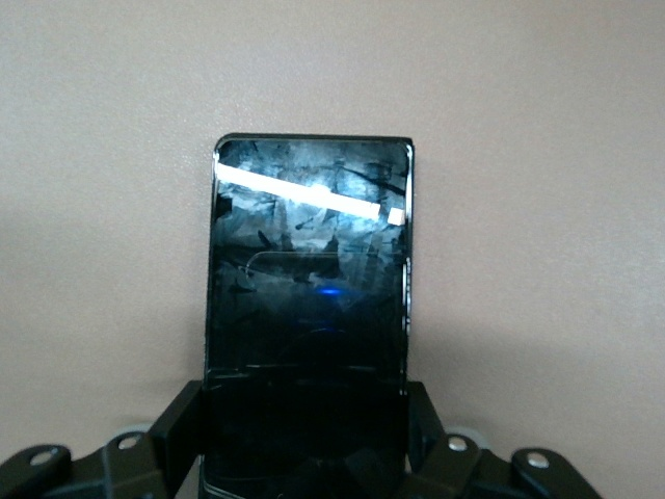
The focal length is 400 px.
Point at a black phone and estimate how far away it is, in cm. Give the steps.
Pixel: (310, 269)
Edge pixels: (304, 464), (312, 135)
Span in pixels = √((312 − 304)² + (464 − 135)²) = 329 px
Actual span ≈ 11.5 cm
Distance = focal length × actual span / span in pixels = 400 × 11.5 / 329 = 14.0 cm
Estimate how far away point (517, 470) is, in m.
0.100
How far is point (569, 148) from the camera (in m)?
0.156
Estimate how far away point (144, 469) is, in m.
0.099
